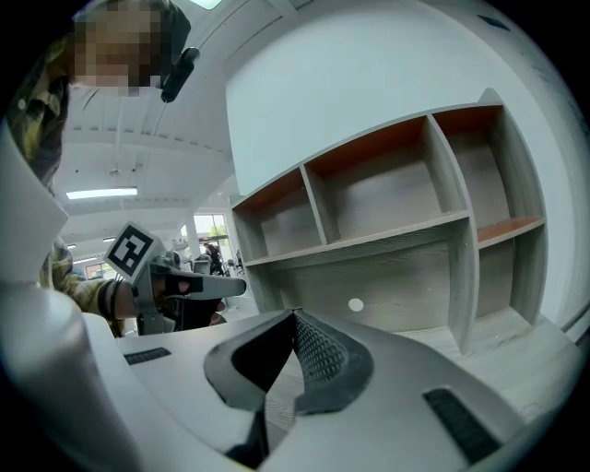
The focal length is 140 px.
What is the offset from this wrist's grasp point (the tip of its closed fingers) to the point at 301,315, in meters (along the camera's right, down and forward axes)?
(0.012, 0.004, -0.010)

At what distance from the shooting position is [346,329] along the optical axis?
0.229 feet

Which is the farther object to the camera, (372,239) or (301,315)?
(372,239)

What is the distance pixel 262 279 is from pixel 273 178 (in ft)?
1.205

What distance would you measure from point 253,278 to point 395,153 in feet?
1.996

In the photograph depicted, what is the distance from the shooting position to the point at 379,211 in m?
0.352

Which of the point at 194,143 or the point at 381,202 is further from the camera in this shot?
the point at 194,143

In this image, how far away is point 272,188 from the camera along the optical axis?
0.408m

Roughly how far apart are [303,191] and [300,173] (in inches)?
4.35

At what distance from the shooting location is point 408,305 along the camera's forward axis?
325 millimetres

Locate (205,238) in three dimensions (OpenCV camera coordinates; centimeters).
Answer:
(-256.9, -3.9, 357.0)

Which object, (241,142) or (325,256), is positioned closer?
(325,256)

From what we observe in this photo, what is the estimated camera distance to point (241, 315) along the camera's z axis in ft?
7.745

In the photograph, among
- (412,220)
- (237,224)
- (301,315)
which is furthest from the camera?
(237,224)

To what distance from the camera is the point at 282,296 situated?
57.6 cm

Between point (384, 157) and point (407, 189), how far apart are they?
111 mm

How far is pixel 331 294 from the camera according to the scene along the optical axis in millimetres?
461

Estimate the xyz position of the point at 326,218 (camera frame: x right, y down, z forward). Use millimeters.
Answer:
(82, -53, 349)

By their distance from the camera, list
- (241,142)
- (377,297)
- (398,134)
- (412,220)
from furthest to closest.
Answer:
(241,142)
(377,297)
(412,220)
(398,134)

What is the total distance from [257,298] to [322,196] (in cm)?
40.9

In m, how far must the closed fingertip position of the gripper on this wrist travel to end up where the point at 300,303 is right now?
0.475

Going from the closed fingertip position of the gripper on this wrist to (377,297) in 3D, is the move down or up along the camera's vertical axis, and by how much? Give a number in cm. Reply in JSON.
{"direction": "down", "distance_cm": 12.7}

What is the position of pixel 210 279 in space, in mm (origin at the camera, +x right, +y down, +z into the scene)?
(-110, 52, 162)

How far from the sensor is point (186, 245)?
131.73 inches

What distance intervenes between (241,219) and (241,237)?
2.70 inches

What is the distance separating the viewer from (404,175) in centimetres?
30.1

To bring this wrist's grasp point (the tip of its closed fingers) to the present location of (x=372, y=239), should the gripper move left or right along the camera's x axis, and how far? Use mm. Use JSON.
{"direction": "right", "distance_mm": 162}
